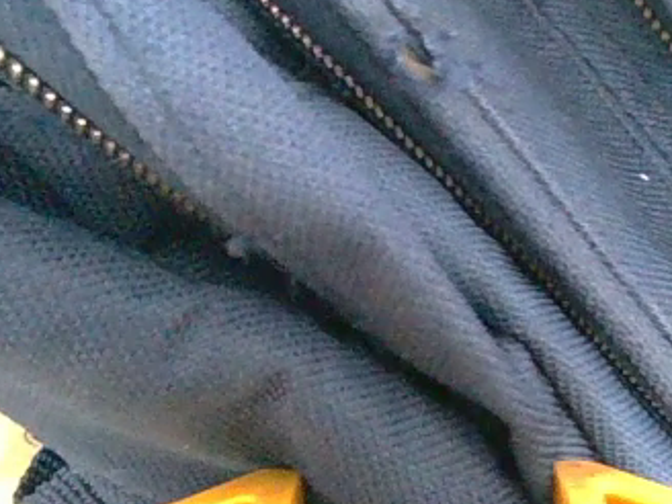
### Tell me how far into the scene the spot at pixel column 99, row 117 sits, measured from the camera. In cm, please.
Roughly 7.4 centimetres.

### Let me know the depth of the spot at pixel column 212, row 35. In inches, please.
Roughly 3.0 inches.

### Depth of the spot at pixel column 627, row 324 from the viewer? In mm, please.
Roughly 90 millimetres.

